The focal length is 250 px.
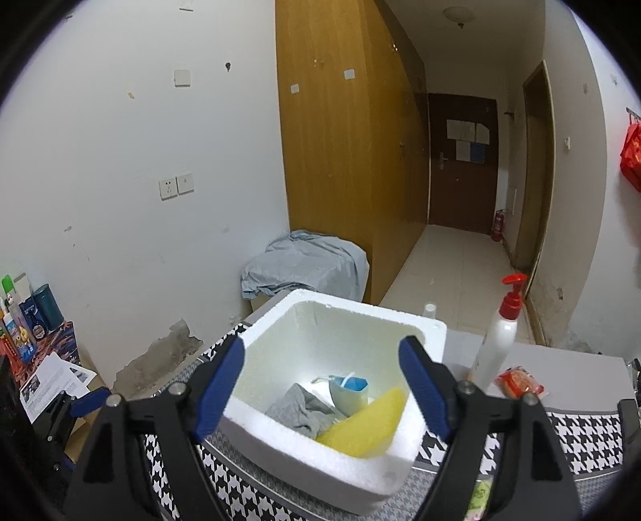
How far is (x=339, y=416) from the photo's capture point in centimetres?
24.6

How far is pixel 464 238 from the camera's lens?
2.937 m

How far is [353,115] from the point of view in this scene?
3.629ft

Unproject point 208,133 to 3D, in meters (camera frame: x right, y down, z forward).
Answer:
(-0.542, -0.670, 0.950)

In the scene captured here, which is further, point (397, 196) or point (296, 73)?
point (397, 196)

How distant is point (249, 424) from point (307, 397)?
0.463 ft

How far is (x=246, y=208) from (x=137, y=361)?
3.249 feet

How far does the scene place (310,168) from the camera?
4.549 feet

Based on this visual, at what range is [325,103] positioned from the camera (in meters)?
1.145

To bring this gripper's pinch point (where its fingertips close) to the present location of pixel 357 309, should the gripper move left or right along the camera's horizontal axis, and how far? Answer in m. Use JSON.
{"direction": "right", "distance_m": 0.037}

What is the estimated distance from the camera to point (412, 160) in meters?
2.064

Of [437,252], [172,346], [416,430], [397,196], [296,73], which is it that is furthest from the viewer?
[437,252]

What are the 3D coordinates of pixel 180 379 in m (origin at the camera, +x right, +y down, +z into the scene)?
(-0.248, 0.188, 0.352)

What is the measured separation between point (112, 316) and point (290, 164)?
130.6cm

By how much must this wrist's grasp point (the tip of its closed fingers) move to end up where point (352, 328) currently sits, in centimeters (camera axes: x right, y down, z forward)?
(3.3, 2.3, 13.0)

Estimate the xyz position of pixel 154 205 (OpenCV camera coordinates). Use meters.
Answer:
(-0.701, -0.282, 0.833)

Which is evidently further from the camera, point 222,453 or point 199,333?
point 199,333

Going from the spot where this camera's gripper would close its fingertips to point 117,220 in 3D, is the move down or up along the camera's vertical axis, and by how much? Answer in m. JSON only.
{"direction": "up", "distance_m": 0.240}

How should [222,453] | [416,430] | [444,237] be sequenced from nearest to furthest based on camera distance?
[416,430] → [222,453] → [444,237]

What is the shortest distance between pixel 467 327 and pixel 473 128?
2862 millimetres

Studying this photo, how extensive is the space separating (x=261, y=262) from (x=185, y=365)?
71.7 centimetres

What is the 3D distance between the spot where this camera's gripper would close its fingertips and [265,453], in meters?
0.110

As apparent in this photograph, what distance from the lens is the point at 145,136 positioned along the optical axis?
27.30 inches

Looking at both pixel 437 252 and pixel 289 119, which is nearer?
pixel 289 119

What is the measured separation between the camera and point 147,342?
2.935 ft

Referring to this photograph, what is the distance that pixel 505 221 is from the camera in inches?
103.71

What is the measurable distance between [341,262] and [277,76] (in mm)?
1261
